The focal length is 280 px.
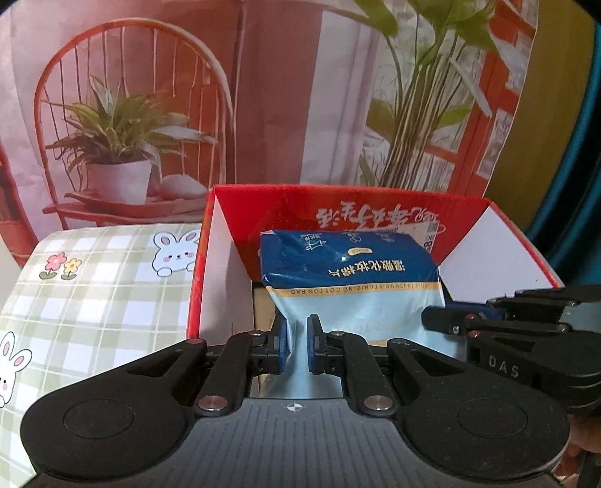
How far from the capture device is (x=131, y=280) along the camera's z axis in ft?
1.018

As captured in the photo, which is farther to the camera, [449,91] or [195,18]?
[449,91]

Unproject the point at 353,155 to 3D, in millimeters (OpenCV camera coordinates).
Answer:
(112, -169, 473)

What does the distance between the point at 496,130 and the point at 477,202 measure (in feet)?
0.962

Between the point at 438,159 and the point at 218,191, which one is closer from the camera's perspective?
the point at 218,191

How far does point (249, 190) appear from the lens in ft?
0.789

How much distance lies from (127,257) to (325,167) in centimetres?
36.2

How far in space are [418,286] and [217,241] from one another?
0.494 ft

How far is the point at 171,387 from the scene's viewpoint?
0.202 ft

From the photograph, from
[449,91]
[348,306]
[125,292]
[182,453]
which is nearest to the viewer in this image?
[182,453]

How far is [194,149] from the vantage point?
427 mm

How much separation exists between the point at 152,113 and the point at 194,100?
7.3cm

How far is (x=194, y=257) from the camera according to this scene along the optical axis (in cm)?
35.2

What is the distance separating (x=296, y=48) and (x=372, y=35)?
121 mm

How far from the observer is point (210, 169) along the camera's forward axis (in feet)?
1.491

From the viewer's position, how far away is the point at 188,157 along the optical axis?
1.429 feet

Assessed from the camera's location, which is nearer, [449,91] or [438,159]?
[449,91]

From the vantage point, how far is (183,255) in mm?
352

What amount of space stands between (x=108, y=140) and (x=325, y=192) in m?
0.401

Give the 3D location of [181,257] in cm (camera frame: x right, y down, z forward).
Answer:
(-14.3, 1.0, 35.0)

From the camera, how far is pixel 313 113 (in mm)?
431

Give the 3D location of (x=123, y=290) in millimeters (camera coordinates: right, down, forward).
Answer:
(-205, 50, 299)

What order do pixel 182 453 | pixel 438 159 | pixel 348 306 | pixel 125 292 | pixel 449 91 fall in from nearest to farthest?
1. pixel 182 453
2. pixel 348 306
3. pixel 125 292
4. pixel 449 91
5. pixel 438 159
